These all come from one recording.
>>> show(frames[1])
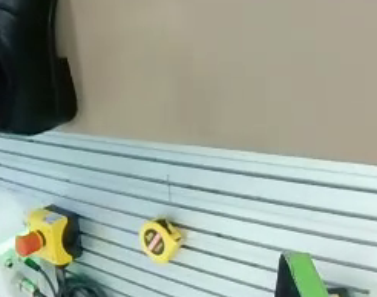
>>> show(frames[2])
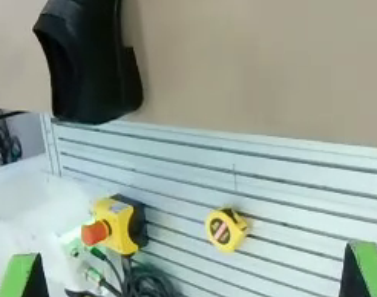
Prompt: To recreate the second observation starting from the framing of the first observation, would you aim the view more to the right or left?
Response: left

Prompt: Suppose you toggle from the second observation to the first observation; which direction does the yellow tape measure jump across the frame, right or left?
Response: left

